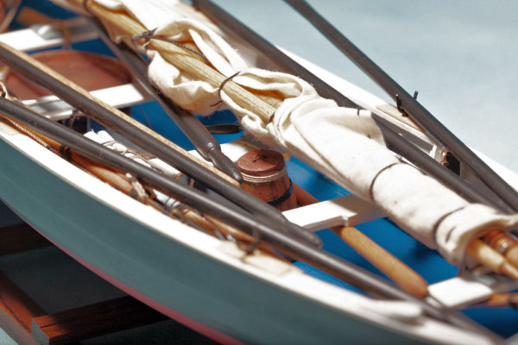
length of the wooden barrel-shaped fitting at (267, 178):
0.9 inches.
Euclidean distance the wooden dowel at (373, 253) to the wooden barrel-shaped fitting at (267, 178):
1.9 inches.
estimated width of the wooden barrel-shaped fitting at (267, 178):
0.6 inches.
